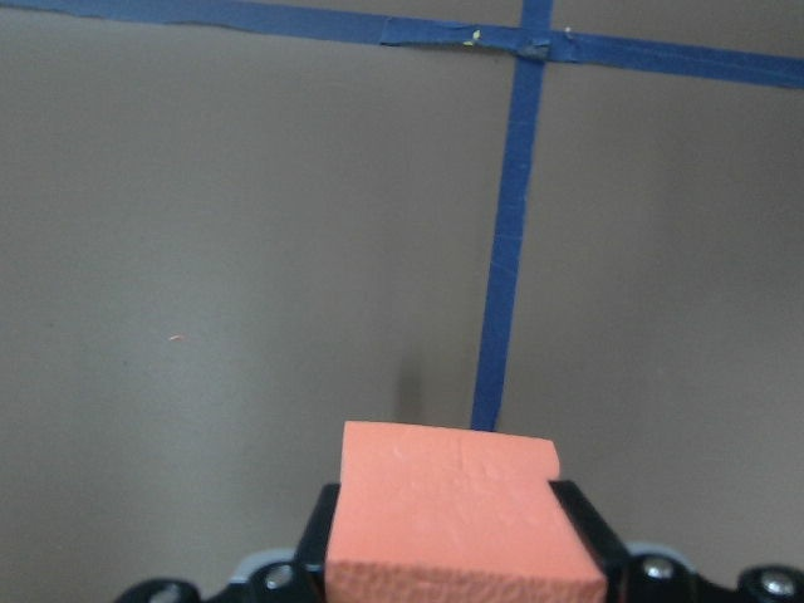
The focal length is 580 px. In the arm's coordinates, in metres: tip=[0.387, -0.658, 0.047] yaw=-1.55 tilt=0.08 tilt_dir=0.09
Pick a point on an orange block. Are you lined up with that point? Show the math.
Orange block: pixel (450, 515)
Going straight down, the gripper lands at: (448, 513)
Gap right in the picture ≈ 0.000 m
Gap up in the picture ≈ 0.007 m
Picture right, in the arm's axes = (cos(yaw), sin(yaw)) = (cos(-1.55), sin(-1.55)) = (0.021, -1.000)
Picture up, in the arm's axes = (-sin(yaw), cos(yaw)) = (1.000, 0.021)
Move = gap right * picture right + gap up * picture up = 0.000 * (0.021, -1.000) + 0.007 * (1.000, 0.021) = (0.007, 0.000) m
Target = tip + move = (0.387, -0.658) + (0.007, 0.000) = (0.394, -0.658) m
Length of the move = sqrt(0.007^2 + 0.000^2) = 0.007 m
Lined up (within 0.02 m)? 0.007 < 0.02, so yes
